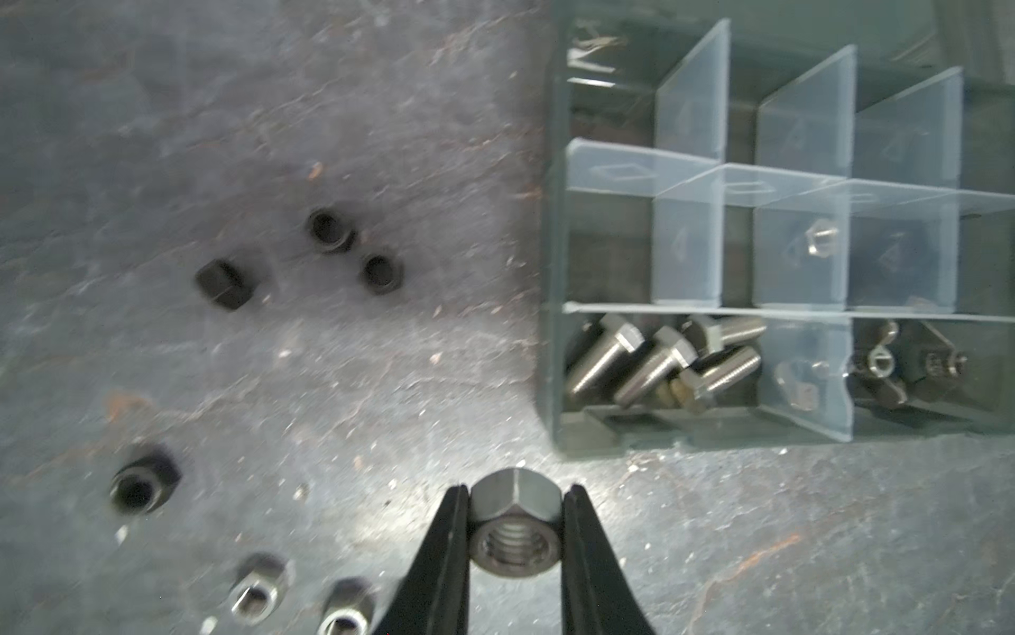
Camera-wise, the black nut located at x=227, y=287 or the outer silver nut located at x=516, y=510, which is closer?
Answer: the outer silver nut
